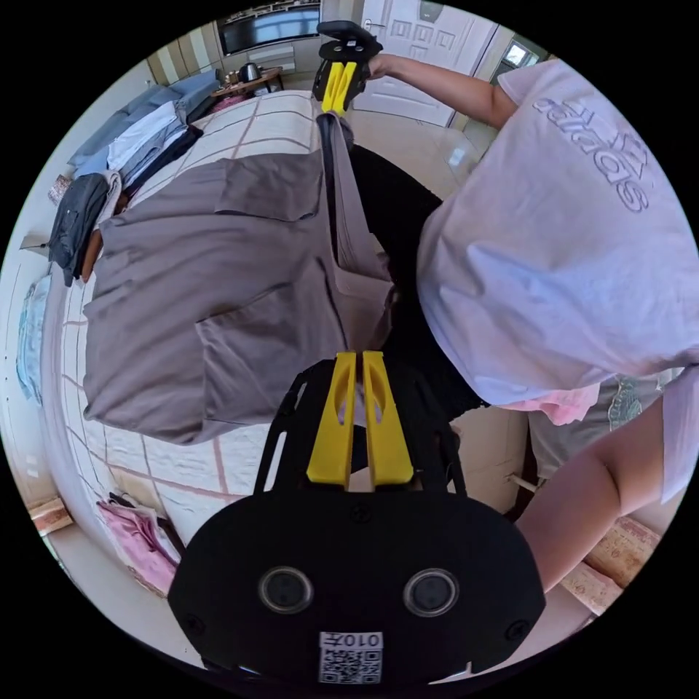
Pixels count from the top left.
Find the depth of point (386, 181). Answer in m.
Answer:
0.372 metres.
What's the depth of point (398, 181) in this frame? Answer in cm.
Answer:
37.1 centimetres.
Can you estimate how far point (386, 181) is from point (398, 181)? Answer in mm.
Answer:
28 millimetres.
